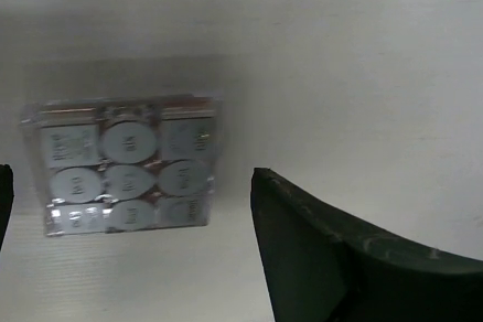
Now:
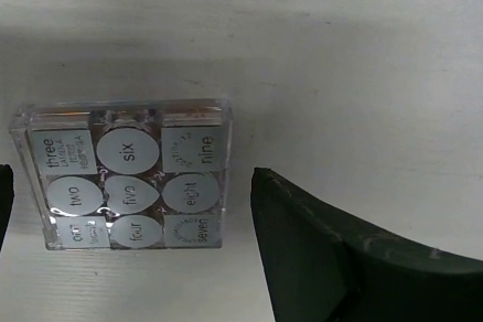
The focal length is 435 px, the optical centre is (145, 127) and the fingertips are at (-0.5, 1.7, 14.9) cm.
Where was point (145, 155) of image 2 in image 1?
[145, 146]
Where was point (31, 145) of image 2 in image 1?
[39, 140]
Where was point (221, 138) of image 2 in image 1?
[213, 128]
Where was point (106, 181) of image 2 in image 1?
[107, 170]
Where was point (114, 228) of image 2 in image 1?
[111, 213]
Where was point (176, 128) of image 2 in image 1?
[175, 121]
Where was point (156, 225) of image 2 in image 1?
[150, 208]
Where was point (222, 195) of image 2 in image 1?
[211, 178]
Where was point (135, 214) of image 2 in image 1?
[131, 199]
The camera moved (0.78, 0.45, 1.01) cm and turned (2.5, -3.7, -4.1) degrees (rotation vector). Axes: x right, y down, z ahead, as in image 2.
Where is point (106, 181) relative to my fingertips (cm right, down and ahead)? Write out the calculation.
Same point in image 1: (107, 170)
Lens distortion: small
Without the rotation = (107, 170) rotated by (-2.5, 3.7, 4.1) degrees = (131, 187)
Parallax in x = 131 - 106 = 25 px
Pixels from centre = 131 - 145 = -14 px
Depth = (focal length * move right - pixels from centre * move ahead) / parallax = (435 * 0.78 - (-14) * 1.01) / 25 = (339.3 - (-14.14)) / 25 = 353.44 / 25 = 14.1 cm
Right of the camera = (x - centre x) * depth / focal length = (106 - 145) * 14.1 / 435 = -1.3 cm
Down from the camera = (y - centre y) * depth / focal length = (181 - 127) * 14.1 / 435 = 1.8 cm
Offset = (right, down, depth) - fingertips = (-1.3, 1.8, 14.1) - (-0.5, 1.7, 14.9) = (-0.8, 0.1, -0.8) cm
Between the fingers? yes
